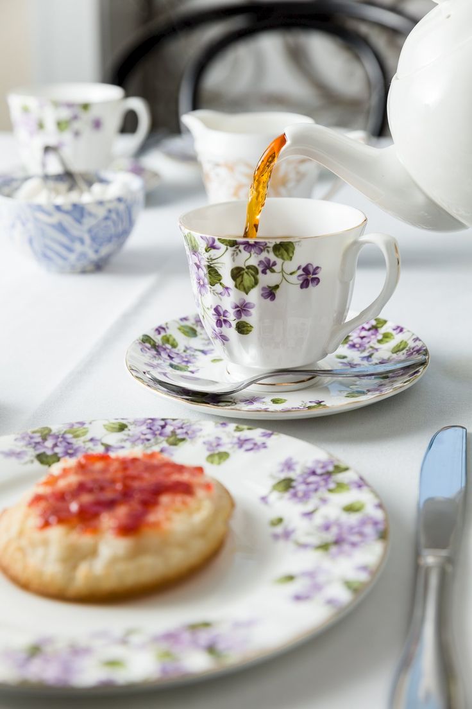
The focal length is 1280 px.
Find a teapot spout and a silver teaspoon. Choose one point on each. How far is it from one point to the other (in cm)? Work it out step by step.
Teapot spout: at (369, 175), depth ≈ 60.3 cm
Silver teaspoon: at (235, 386), depth ≈ 57.4 cm
Difference across the image ≈ 11.8 cm
Depth difference = 60.3 - 57.4 = 2.9 cm
Distance = sqrt(difference across the image^2 + depth difference^2) = sqrt(11.8^2 + 2.9^2) = 12.2 cm
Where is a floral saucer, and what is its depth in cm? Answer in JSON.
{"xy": [281, 402], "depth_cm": 57.0}
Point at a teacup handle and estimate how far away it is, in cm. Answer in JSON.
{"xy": [349, 273], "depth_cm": 59.2}
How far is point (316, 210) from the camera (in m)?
0.63
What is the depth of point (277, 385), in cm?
58.7
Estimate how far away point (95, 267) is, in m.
0.79
